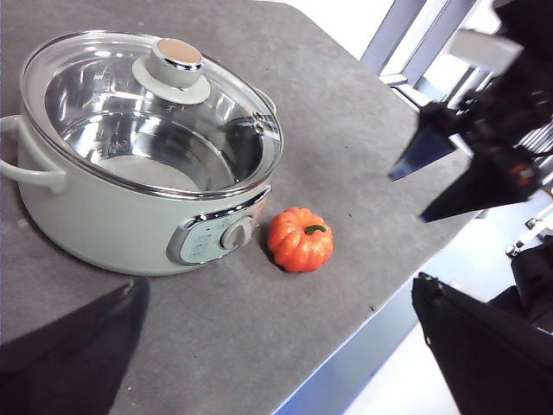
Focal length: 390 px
The pot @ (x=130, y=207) — how far ahead of the fingertips along the approach axis?
A) 8.4 cm
B) 5.7 cm
C) 12.3 cm
D) 18.0 cm
-> D
How far apart sideways are the gripper tips and the pot, and in what direction?
A) right 12.2 cm
B) left 12.2 cm
-> B
